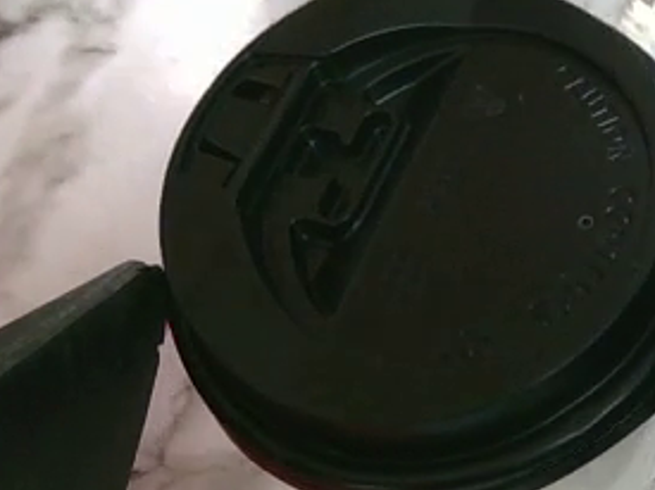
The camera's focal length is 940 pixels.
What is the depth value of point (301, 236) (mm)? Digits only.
139
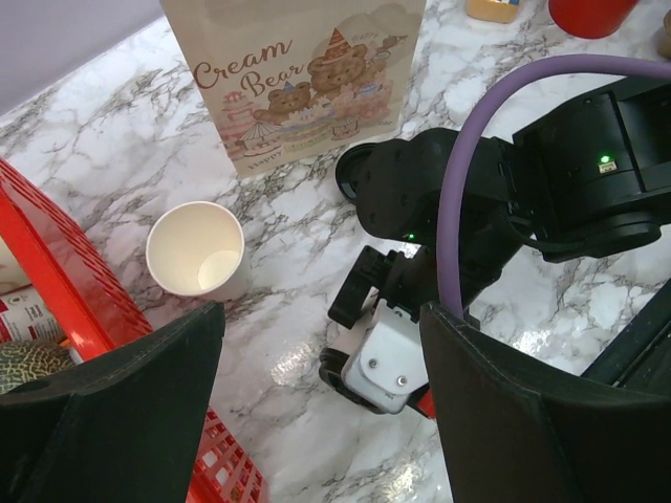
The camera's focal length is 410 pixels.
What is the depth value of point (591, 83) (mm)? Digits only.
552
